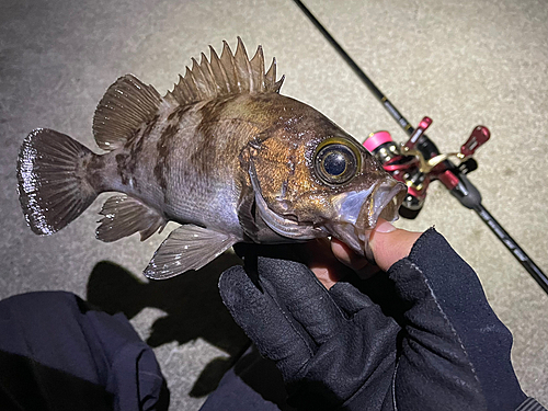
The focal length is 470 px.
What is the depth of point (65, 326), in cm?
31.3
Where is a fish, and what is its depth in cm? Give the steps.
Pixel: (208, 166)
Opposite edges: (18, 162), (406, 189)
Span in pixels = √((406 − 18)² + (189 − 162)²) = 389 px
Physical span ≈ 20.0 cm
Distance from the camera = focal length × physical span ÷ span in pixels = 470 × 20.0 ÷ 389 = 24.2 cm
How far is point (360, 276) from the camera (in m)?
0.282
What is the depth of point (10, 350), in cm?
29.1
